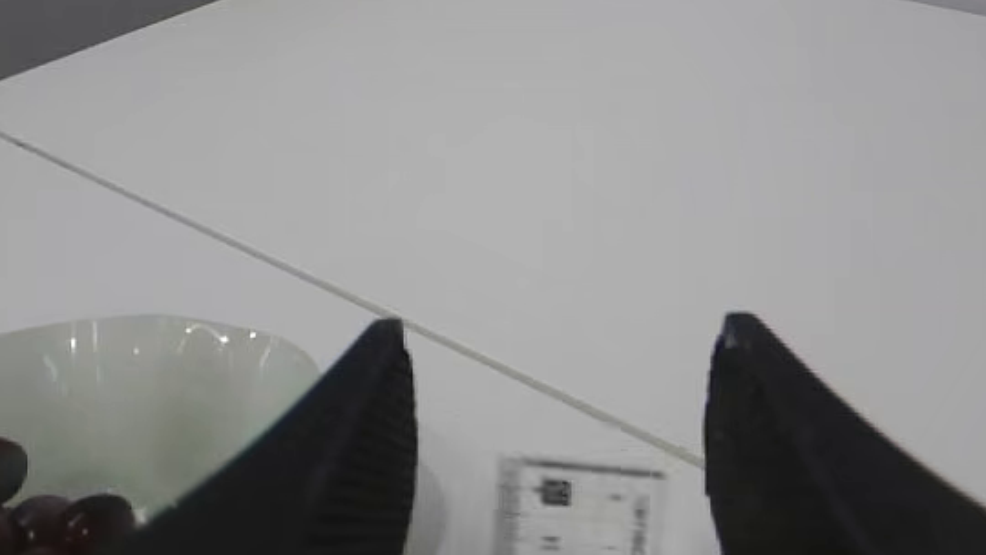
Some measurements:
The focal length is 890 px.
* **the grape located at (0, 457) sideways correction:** left by 14.6 cm
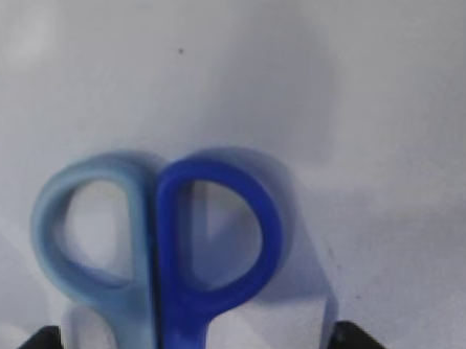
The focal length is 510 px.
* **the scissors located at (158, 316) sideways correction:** left by 0.7 cm
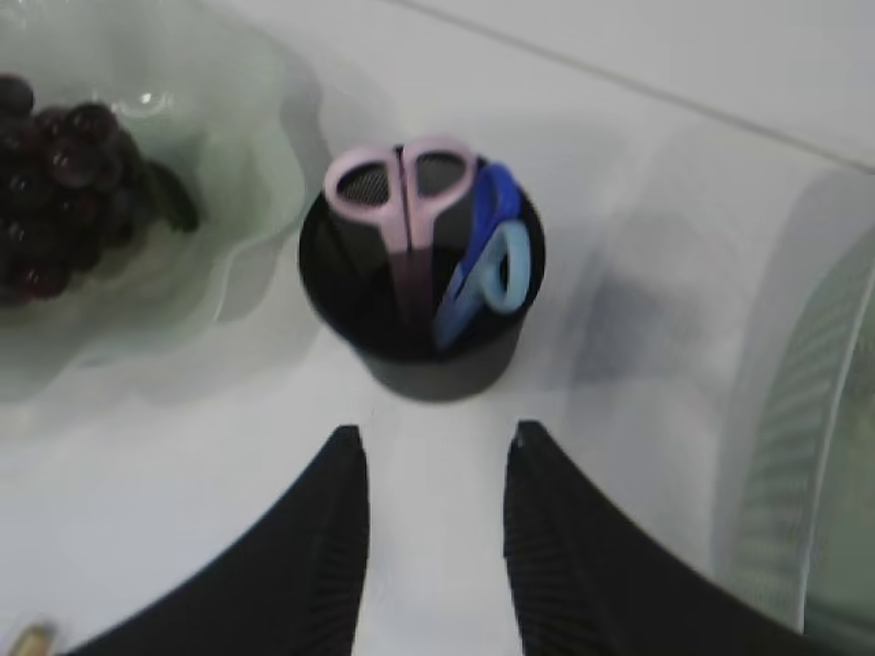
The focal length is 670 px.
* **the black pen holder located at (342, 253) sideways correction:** left by 3.2 cm
